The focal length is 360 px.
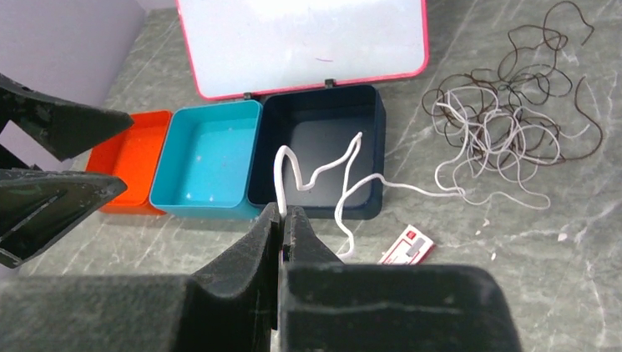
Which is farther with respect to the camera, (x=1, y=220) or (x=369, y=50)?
(x=369, y=50)

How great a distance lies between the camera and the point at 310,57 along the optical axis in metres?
0.56

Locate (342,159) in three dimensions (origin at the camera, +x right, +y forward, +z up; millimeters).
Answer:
(47, 547, 25)

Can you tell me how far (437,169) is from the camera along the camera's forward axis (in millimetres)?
492

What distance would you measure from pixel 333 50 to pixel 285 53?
0.272 ft

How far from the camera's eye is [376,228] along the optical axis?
494 mm

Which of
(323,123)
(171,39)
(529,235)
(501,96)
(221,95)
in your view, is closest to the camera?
(529,235)

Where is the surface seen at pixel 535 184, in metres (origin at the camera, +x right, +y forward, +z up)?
(0.272, 0.444, -0.010)

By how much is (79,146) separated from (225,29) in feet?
1.23

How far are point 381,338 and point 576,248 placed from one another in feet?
1.57

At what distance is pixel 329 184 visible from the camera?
0.54 metres

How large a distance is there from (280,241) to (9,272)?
2.951 feet

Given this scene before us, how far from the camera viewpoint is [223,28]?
60.6 cm

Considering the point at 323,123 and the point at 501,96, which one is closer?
the point at 501,96

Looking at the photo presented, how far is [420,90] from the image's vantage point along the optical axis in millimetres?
545

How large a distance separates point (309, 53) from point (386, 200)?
25.6 centimetres

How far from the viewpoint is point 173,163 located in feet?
2.09

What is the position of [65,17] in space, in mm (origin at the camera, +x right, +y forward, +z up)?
(-531, 753, 344)

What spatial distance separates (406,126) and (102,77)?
732 mm

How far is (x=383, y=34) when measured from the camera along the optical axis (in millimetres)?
510

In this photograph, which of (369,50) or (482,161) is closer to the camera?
(482,161)

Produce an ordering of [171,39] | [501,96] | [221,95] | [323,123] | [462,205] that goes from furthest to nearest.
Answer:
[171,39]
[221,95]
[323,123]
[501,96]
[462,205]

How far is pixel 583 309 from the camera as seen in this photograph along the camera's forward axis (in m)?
0.39
